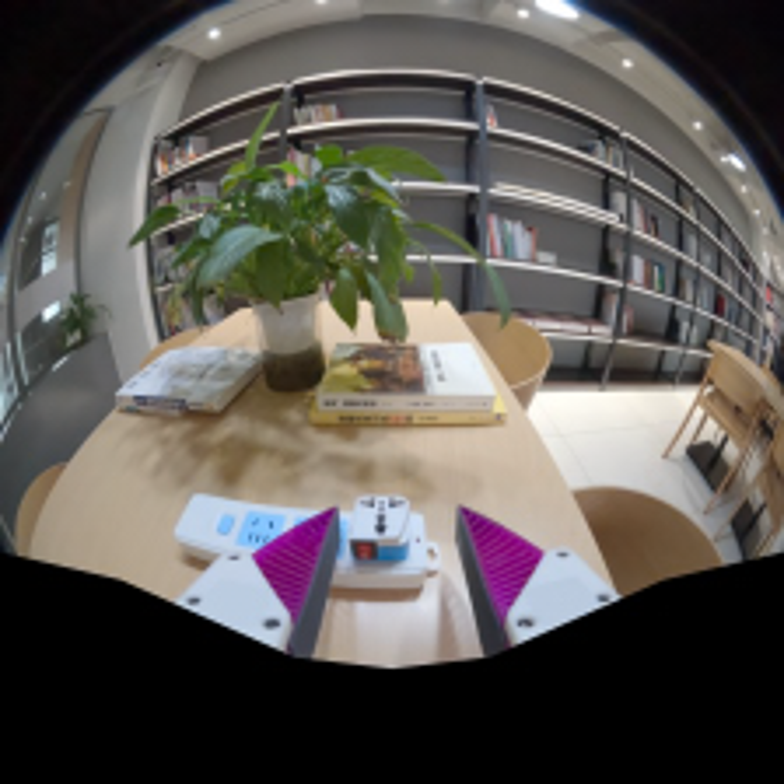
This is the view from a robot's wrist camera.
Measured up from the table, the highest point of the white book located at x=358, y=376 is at 4.5 cm.
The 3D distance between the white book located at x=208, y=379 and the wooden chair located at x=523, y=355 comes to 69.4 cm.
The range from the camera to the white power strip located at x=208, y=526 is 18.7 cm.
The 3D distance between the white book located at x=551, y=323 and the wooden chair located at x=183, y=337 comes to 185.4 cm.
